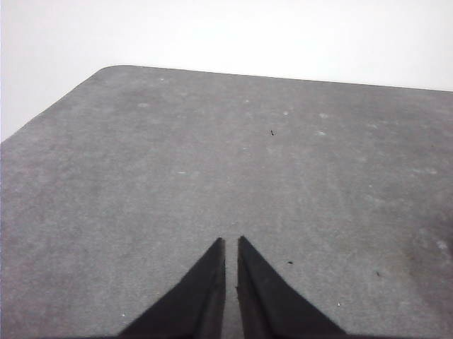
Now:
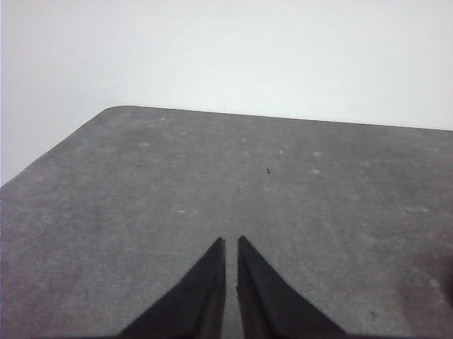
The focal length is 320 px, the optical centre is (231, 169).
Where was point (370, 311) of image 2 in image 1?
[376, 272]
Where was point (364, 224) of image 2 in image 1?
[370, 186]
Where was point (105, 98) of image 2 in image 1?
[100, 57]
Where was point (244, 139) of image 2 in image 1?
[247, 100]
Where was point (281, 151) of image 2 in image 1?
[286, 112]
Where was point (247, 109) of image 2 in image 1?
[250, 69]
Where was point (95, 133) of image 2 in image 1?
[92, 93]
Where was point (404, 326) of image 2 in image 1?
[410, 286]
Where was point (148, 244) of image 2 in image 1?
[148, 204]
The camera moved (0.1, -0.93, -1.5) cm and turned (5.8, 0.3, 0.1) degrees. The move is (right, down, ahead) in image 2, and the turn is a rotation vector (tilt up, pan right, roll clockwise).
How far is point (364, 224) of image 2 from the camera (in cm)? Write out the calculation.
Match in image 1: (370, 186)
Lens distortion: small
Without the rotation = (370, 186) rotated by (-5.8, -0.3, -0.1) degrees = (370, 218)
Shift in x = 370 - 364 = 6 px, too small to triangulate
Depth ≈ 39.2 cm
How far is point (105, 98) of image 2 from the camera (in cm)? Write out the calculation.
Match in image 1: (100, 57)
Lens distortion: small
Without the rotation = (100, 57) rotated by (-5.8, -0.3, -0.1) degrees = (102, 92)
Shift in y = 92 - 98 = -6 px, too small to triangulate
Depth ≈ 72.4 cm
